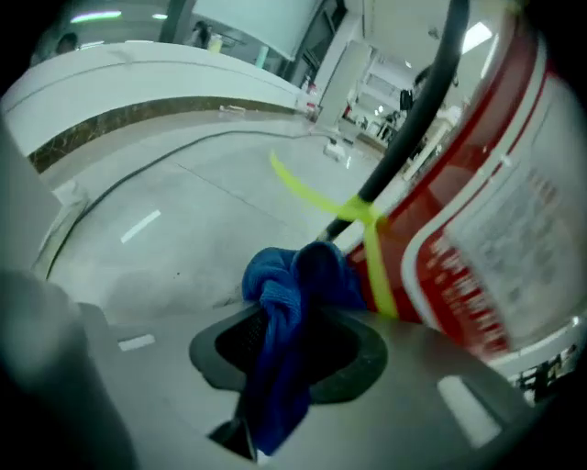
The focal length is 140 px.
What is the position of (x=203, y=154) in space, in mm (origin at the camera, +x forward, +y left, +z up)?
(276, 211, 184)

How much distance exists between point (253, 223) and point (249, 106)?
130.4 cm

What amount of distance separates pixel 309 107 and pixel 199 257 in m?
2.104

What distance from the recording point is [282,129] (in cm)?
66.2

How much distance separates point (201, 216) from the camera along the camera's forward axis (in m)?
0.171

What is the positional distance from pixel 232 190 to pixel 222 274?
148 millimetres

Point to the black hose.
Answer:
(414, 118)

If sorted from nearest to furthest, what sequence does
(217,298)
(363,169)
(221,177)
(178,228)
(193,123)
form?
(217,298) → (178,228) → (221,177) → (193,123) → (363,169)

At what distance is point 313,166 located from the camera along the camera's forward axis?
0.416m

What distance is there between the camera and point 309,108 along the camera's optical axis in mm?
1448

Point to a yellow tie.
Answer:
[359,216]

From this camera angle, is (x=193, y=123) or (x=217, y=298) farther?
(x=193, y=123)

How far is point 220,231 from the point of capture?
0.547 feet

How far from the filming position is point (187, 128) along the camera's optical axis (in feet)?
1.212

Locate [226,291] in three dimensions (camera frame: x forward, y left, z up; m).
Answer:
(0.125, 0.065, -0.060)

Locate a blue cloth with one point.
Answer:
(292, 293)

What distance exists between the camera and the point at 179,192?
0.183 metres

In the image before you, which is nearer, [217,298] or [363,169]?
[217,298]

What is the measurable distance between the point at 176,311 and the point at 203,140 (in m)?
0.440

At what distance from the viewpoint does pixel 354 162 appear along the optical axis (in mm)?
681
